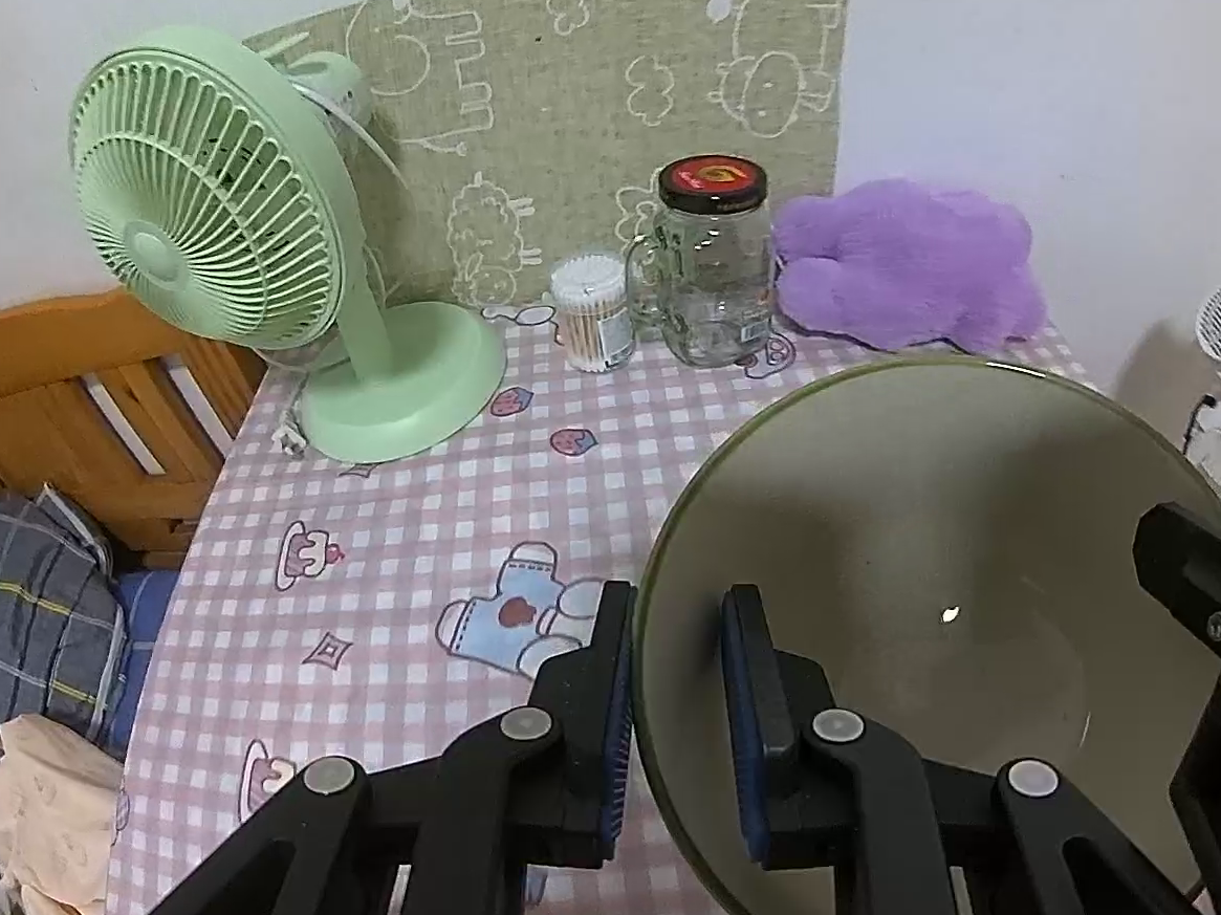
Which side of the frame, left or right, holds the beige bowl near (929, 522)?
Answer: right
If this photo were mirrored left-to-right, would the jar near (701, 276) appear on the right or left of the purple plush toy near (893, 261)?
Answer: right
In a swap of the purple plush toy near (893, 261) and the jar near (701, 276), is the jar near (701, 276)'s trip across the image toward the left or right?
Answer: right
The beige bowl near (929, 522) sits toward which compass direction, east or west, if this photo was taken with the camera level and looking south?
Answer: west
